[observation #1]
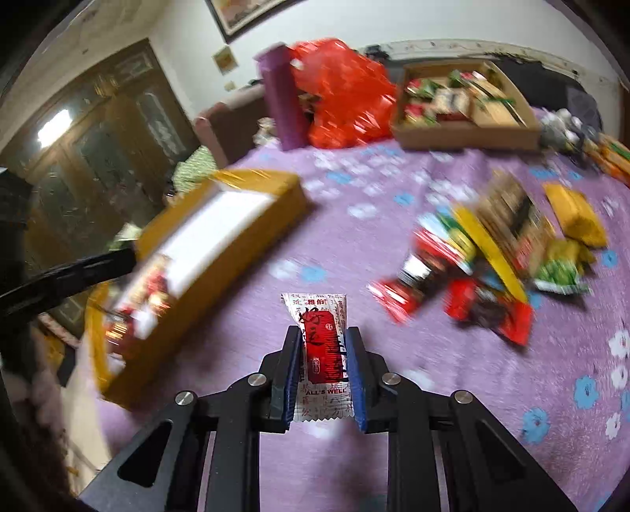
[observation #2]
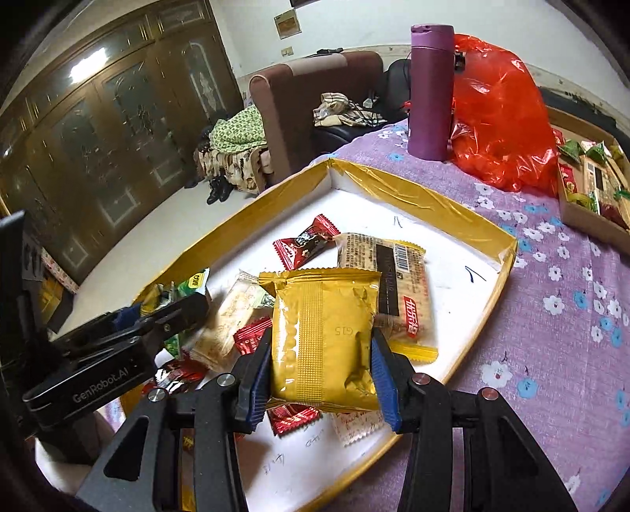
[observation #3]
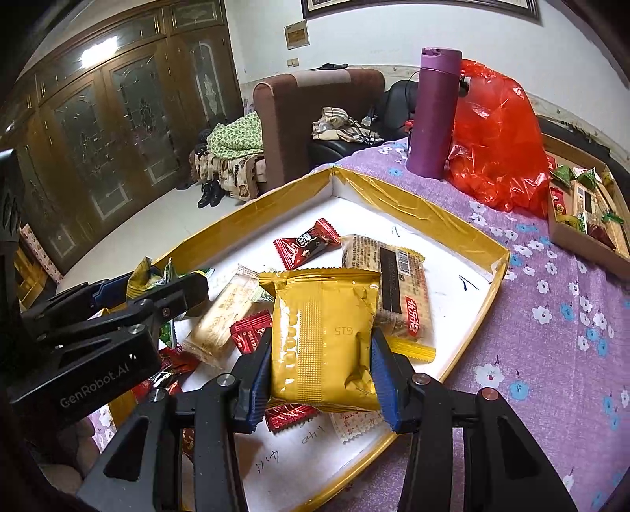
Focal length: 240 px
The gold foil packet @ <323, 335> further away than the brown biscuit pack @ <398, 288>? No.
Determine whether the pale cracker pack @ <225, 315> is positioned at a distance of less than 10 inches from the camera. Yes.
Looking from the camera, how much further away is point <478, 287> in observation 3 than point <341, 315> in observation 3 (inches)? 3.2 inches.
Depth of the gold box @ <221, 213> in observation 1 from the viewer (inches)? About 13.1 inches from the camera.
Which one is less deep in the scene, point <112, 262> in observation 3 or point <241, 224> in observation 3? Pretty sure it's point <241, 224> in observation 3.
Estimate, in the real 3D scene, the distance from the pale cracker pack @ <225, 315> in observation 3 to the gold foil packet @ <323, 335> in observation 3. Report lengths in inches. Close to 4.5 inches.
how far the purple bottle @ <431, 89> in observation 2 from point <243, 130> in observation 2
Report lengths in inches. ~65.3 inches
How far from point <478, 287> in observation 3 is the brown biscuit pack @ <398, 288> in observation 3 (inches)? ~3.6 inches
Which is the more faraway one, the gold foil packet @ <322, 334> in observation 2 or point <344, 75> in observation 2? Point <344, 75> in observation 2 lies farther out.
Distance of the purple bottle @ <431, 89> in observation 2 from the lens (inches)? 9.2 inches.
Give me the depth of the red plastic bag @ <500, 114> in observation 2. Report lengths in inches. 7.8 inches.
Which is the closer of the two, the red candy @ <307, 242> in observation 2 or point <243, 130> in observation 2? The red candy @ <307, 242> in observation 2 is the nearer one.
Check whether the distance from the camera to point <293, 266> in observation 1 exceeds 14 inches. No.
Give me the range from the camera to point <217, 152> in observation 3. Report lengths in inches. Looks like 64.4 inches.
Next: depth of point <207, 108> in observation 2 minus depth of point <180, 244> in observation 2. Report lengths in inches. That's about 22.4 inches.
